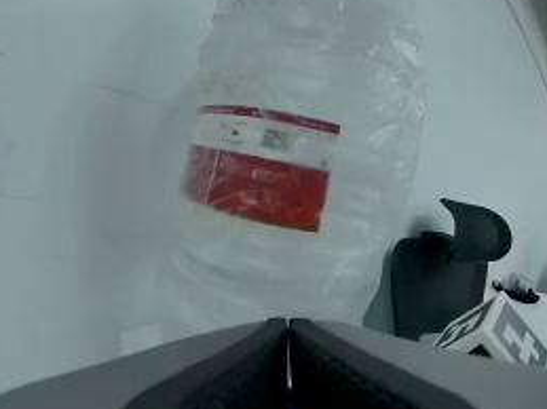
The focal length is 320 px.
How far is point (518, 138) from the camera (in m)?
1.403
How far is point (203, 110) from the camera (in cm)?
30.6
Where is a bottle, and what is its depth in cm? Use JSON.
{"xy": [292, 159], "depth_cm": 26.0}
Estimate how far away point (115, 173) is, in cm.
37.6
